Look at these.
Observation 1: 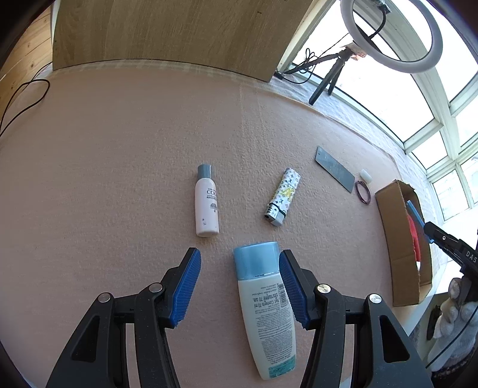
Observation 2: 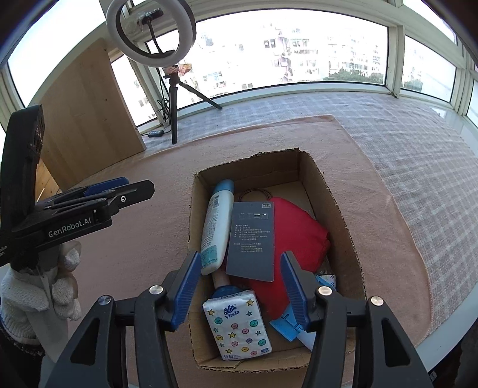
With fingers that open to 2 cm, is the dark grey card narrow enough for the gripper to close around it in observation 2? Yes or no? no
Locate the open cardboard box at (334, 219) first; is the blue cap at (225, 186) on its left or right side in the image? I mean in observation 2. left
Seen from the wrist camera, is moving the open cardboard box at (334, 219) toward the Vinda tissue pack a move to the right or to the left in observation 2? left
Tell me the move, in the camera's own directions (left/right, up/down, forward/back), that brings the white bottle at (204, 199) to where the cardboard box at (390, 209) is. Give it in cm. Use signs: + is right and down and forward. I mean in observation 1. [+33.1, +1.5, +11.1]
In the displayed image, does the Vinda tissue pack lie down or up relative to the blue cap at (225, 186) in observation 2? down
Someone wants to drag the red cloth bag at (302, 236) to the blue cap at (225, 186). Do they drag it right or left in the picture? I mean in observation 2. left
